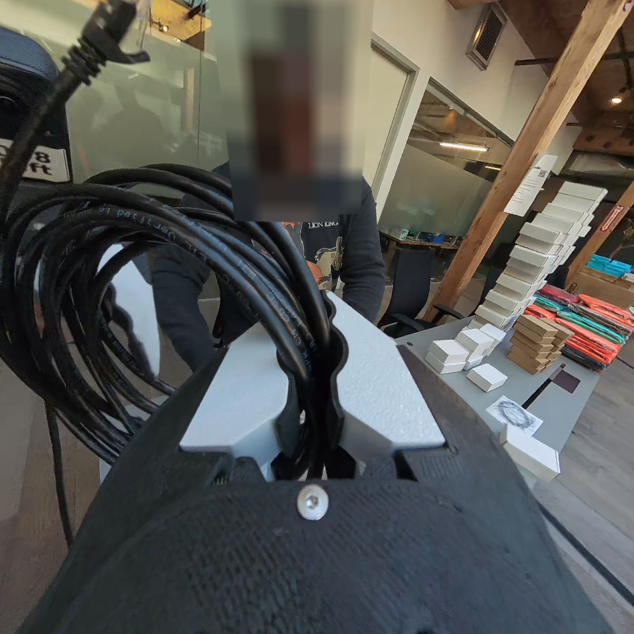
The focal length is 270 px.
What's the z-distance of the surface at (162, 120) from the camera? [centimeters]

177.5 centimeters

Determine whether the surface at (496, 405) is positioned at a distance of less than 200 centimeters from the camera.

yes

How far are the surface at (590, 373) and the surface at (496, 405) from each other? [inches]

42.1 inches

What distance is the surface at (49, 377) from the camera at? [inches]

5.3 inches

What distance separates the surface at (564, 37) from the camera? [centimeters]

327.5 centimeters

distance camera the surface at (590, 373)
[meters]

1.659 meters

